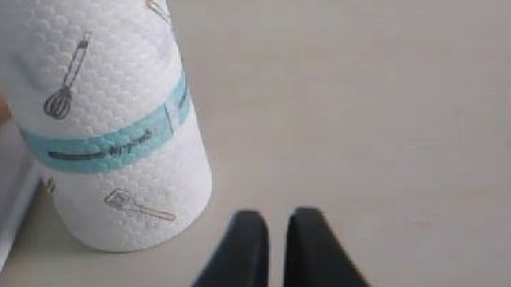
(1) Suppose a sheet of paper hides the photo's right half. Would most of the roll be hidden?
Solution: no
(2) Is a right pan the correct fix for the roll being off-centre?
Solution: no
